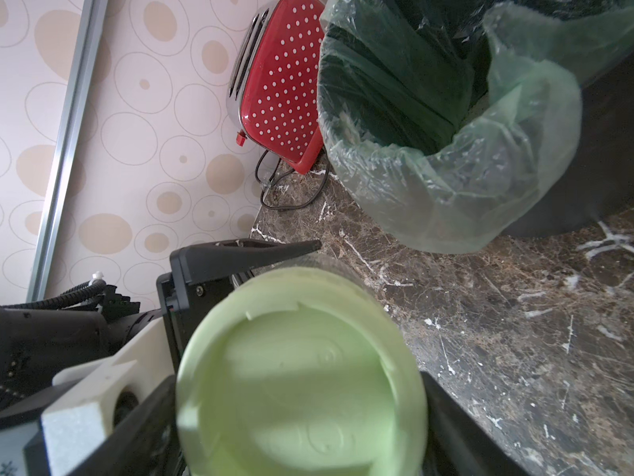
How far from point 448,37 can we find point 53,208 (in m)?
0.719

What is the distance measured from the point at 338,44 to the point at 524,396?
364mm

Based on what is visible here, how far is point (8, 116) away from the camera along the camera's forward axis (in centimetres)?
42.6

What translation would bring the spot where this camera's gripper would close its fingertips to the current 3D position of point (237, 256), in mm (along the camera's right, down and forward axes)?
(-41, -40, 58)

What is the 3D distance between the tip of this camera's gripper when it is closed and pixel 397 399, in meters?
0.039

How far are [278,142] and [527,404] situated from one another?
1.641 ft

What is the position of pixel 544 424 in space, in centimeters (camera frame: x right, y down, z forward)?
(22.0, 17.0, 27.8)

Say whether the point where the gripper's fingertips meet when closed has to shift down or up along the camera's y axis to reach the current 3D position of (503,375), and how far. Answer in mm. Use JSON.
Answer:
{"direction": "down", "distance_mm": 88}

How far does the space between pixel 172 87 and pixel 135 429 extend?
655 mm

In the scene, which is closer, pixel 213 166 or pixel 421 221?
pixel 421 221

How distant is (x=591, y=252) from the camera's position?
0.907ft

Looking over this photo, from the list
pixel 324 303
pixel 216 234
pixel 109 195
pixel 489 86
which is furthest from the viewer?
pixel 216 234

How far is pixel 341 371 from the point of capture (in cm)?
7.7

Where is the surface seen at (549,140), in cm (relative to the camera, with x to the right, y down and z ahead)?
(8.0, -3.2, 9.9)

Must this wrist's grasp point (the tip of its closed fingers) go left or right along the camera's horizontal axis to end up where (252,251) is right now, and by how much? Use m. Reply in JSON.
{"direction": "left", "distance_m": 0.032}

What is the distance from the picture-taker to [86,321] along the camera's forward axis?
173 millimetres

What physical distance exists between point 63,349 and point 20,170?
0.546 m

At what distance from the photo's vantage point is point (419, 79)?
0.272 metres

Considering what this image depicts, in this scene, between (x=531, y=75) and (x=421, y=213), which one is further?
(x=421, y=213)

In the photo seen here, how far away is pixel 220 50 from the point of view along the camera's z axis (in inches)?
22.25

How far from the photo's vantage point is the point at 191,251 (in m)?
0.150

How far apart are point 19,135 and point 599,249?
85.0 cm

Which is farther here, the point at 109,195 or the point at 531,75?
the point at 109,195

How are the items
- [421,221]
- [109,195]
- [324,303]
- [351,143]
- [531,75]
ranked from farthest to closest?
1. [109,195]
2. [351,143]
3. [421,221]
4. [531,75]
5. [324,303]

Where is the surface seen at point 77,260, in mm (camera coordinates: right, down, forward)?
(-573, 50, 590)

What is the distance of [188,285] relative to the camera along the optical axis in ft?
0.499

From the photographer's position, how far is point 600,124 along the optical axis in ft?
0.414
